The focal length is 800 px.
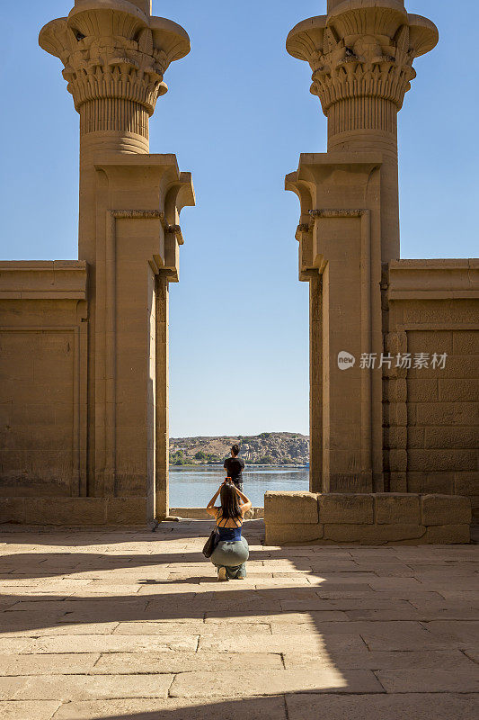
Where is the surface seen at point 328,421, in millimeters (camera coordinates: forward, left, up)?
(15070, -1686, -1167)

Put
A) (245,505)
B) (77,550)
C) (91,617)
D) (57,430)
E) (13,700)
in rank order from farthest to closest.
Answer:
1. (57,430)
2. (77,550)
3. (245,505)
4. (91,617)
5. (13,700)

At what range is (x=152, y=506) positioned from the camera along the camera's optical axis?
51.2 feet

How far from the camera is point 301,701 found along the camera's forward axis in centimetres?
443

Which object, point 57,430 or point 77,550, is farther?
point 57,430

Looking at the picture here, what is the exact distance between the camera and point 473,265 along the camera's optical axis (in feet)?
49.5

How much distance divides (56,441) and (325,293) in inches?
236

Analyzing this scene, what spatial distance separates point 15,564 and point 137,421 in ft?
16.8

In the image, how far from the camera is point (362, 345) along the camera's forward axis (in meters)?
15.0

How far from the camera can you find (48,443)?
15242 millimetres

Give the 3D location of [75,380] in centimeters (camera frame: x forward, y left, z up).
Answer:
(1524, 315, -39)

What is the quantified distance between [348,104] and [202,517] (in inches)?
366

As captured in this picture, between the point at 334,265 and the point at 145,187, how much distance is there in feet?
13.0

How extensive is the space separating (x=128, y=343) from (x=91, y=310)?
3.41 feet

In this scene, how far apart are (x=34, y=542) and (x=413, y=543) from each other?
5928mm

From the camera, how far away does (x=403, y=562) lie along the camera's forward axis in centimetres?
1027

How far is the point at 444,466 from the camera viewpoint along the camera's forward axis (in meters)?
14.9

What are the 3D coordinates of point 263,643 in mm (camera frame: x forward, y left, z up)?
(5832, -178, -2073)

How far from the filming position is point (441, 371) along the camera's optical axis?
15047 millimetres

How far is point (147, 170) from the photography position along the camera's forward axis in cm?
1535

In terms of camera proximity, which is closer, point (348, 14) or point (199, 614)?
point (199, 614)

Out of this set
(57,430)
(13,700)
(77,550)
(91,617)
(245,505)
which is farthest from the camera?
(57,430)

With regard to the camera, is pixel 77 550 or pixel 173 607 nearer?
pixel 173 607
